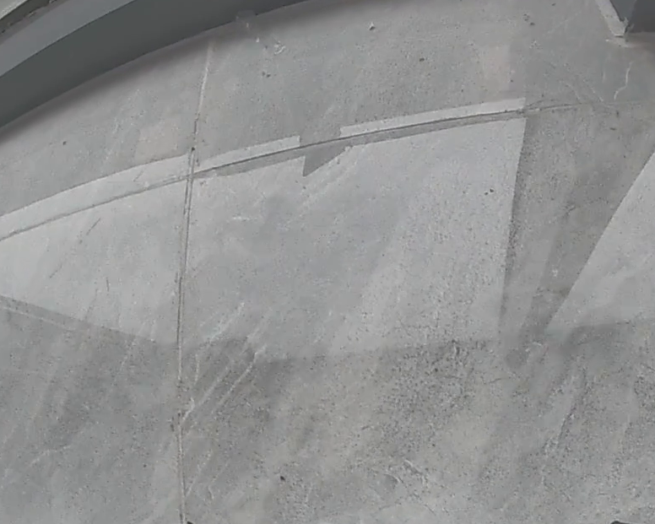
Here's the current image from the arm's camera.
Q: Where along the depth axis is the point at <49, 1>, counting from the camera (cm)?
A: It's roughly 65.7 centimeters from the lens.
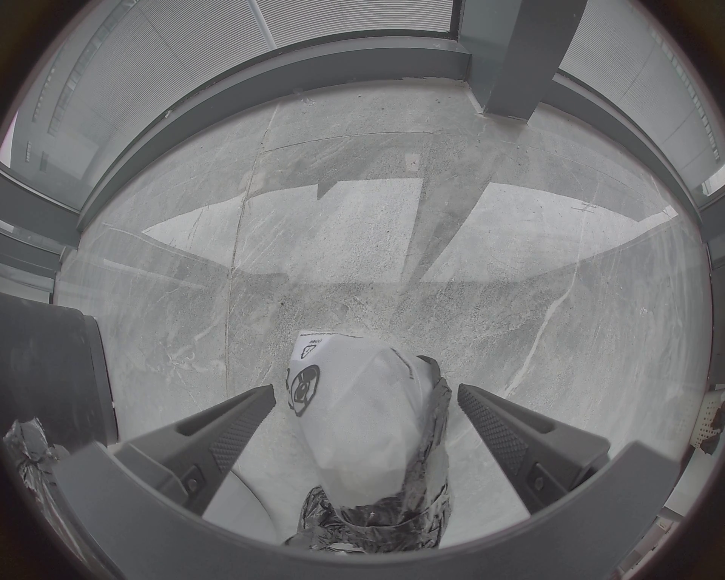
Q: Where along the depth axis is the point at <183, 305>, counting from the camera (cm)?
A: It's roughly 14.4 centimeters from the lens.
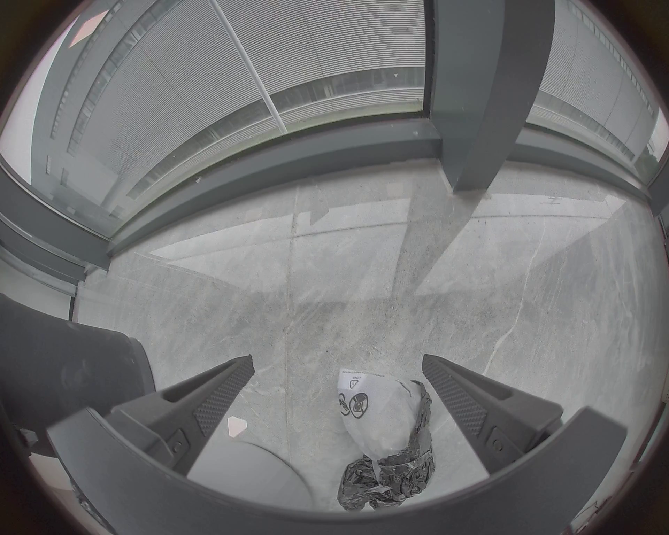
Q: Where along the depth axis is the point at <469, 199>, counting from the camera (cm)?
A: It's roughly 43.9 centimeters from the lens.
